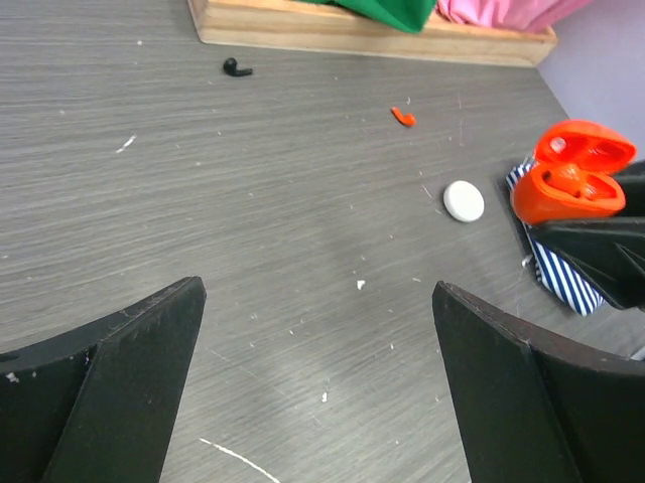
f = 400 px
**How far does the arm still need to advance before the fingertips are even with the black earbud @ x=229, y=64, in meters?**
About 0.313 m.

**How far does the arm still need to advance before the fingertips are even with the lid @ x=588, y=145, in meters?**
About 0.065 m.

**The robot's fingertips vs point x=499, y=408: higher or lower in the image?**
The robot's fingertips are higher in the image.

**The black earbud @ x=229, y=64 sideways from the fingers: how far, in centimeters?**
It's 9.4 cm left.

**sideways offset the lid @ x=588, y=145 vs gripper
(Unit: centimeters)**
Maybe 12.2 cm right.

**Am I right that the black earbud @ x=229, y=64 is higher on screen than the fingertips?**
Yes.

